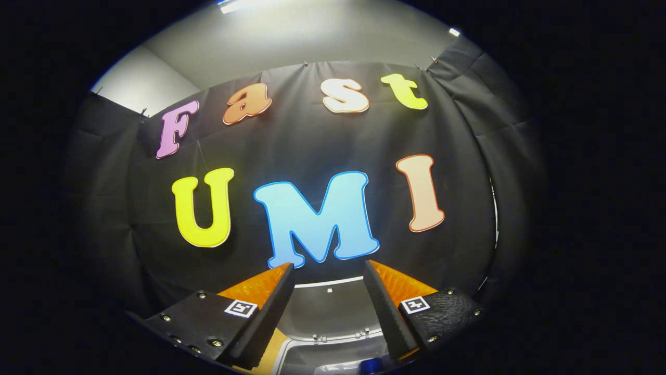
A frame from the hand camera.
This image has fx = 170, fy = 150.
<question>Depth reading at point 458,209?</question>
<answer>499 mm</answer>
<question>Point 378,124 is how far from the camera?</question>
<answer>541 mm</answer>
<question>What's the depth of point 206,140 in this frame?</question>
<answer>511 mm</answer>
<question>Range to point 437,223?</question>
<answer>491 mm</answer>
